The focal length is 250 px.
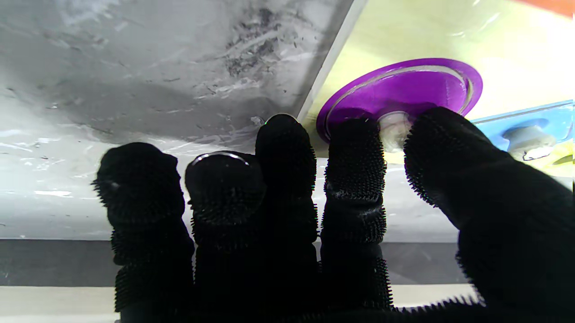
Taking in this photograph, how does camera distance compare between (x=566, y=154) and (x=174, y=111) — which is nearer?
(x=174, y=111)

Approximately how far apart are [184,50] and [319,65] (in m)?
0.04

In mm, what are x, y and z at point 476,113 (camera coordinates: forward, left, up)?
(87, -69, 18)

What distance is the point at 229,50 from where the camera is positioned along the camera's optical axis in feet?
0.20

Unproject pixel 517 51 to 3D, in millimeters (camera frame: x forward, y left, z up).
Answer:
(63, -61, 29)

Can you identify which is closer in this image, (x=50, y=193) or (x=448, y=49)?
(x=448, y=49)

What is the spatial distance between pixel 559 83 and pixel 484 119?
2.1 centimetres

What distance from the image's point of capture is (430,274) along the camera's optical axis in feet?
1.65

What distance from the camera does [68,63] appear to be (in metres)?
0.06

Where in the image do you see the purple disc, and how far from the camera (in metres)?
(400, 92), 0.075 metres

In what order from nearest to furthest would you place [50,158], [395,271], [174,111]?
[174,111] < [50,158] < [395,271]

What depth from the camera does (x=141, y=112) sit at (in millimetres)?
83

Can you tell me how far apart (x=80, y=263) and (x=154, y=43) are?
0.39 meters

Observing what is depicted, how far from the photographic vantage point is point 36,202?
17.3 centimetres

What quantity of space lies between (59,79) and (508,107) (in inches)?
5.63

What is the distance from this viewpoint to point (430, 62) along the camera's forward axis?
65 mm

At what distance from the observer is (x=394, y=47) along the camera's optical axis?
6.1 cm

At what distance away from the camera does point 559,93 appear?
7.9 centimetres
